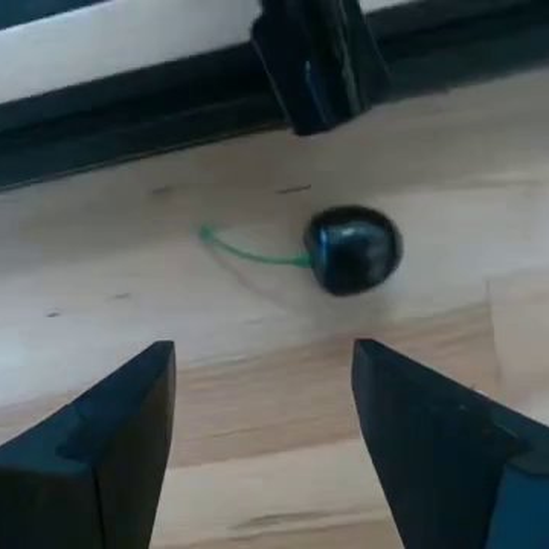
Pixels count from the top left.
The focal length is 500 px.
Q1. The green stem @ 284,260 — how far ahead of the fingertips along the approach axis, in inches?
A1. about 1.7in

